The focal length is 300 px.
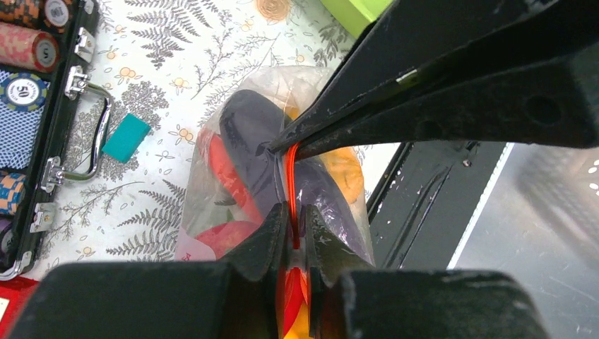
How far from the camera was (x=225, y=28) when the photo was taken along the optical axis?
370 mm

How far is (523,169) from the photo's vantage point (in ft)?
1.389

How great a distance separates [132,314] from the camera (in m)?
0.030

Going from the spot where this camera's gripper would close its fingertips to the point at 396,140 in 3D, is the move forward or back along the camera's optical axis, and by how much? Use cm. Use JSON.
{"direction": "back", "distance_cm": 4.3}

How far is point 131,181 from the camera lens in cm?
33.8

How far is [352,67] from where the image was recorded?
0.327 feet

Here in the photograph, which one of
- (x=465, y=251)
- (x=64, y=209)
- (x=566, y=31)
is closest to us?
(x=566, y=31)

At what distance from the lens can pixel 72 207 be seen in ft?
1.069

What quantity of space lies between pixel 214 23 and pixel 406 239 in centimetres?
36.0

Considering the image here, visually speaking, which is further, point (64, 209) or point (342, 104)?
point (64, 209)

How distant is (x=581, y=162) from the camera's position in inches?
17.31

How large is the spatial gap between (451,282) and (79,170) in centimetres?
39.5

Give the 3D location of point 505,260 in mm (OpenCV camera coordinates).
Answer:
(277, 120, 407)

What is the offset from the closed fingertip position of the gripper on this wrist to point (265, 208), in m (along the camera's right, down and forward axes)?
(-0.015, -0.001, 0.003)

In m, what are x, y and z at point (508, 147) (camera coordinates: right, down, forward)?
(0.291, -0.035, 0.420)

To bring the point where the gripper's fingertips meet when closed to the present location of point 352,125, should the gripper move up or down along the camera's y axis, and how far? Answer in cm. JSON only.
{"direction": "up", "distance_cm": 3.6}

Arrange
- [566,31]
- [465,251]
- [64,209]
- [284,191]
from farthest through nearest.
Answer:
[465,251]
[64,209]
[284,191]
[566,31]

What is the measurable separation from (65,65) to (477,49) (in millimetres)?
370

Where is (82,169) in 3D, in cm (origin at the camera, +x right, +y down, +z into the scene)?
(-24.1, -0.4, 33.1)

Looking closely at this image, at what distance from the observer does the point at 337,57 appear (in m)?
0.392

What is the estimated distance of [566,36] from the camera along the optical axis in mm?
63

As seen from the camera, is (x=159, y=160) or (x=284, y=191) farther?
(x=159, y=160)

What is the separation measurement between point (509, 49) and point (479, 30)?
13 millimetres

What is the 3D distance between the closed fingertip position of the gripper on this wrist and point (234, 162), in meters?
0.044

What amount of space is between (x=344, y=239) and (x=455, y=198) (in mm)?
302

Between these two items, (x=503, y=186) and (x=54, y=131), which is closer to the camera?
(x=54, y=131)

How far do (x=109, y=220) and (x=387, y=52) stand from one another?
350 mm
